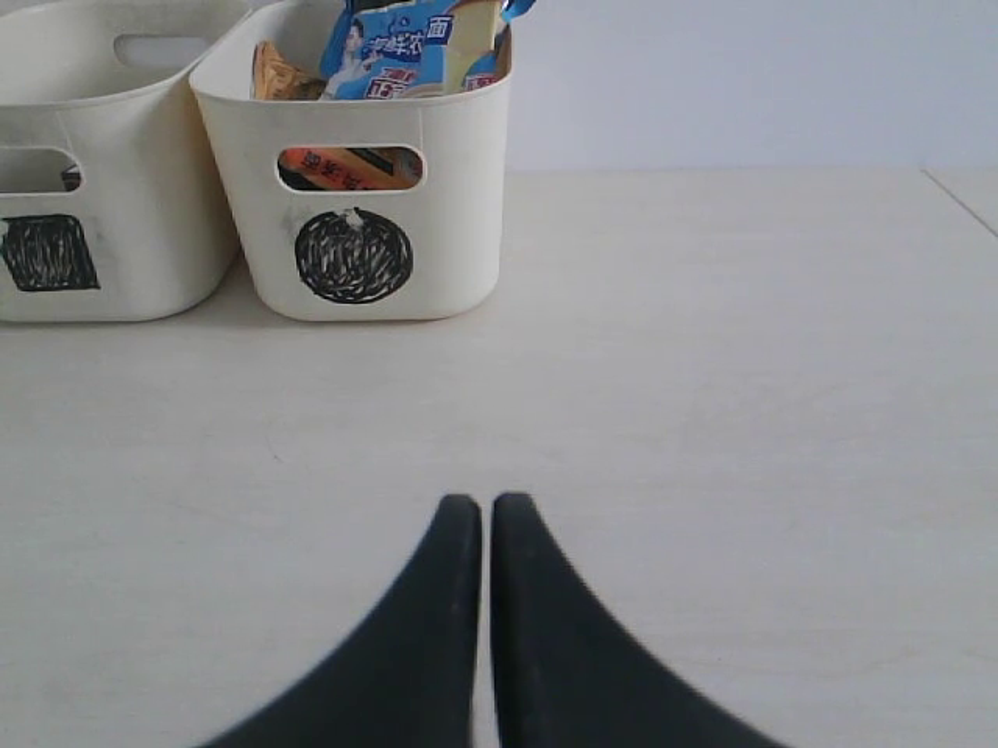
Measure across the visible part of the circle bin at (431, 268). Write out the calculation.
Real size ≈ 15.6 cm
Opposite edges: (219, 161), (504, 161)
Apparent size = 504 − 219 = 285 px
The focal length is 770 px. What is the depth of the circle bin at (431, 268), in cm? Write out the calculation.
Distance from the camera = focal length × real size ÷ apparent size = 770 × 15.6 ÷ 285 = 42.1 cm
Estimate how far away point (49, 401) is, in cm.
42.0
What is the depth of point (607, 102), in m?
0.625
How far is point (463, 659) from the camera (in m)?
0.074
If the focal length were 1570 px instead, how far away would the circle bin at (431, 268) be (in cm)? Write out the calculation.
Distance from the camera = focal length × real size ÷ apparent size = 1570 × 15.6 ÷ 285 = 85.9 cm
